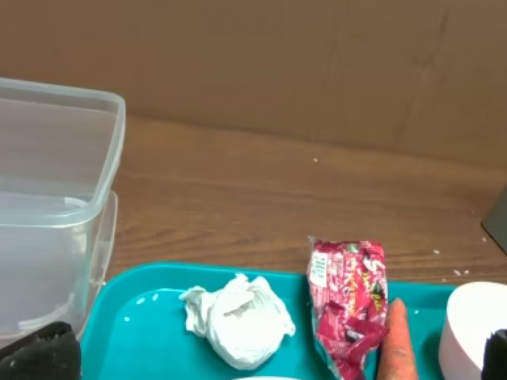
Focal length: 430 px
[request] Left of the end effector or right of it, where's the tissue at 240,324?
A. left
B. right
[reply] A. left
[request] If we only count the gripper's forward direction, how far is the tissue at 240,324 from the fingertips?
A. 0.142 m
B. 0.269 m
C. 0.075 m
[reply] A. 0.142 m
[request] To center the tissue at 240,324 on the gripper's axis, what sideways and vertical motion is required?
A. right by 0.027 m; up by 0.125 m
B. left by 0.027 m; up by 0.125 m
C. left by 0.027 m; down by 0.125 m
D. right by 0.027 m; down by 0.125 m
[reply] C. left by 0.027 m; down by 0.125 m
